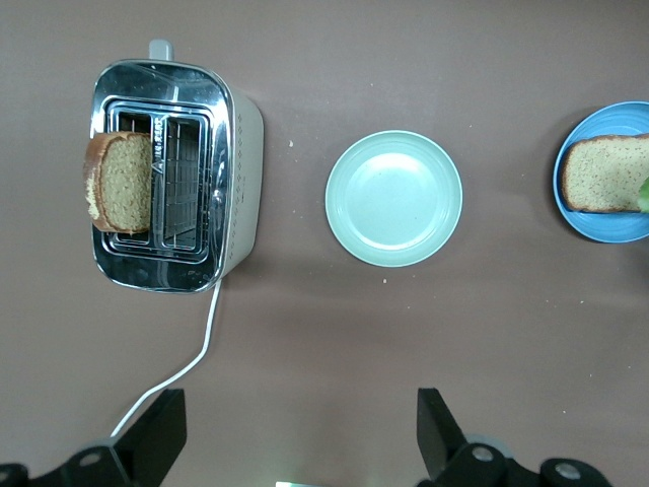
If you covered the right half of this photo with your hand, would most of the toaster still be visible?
yes

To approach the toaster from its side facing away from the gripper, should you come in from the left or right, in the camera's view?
left

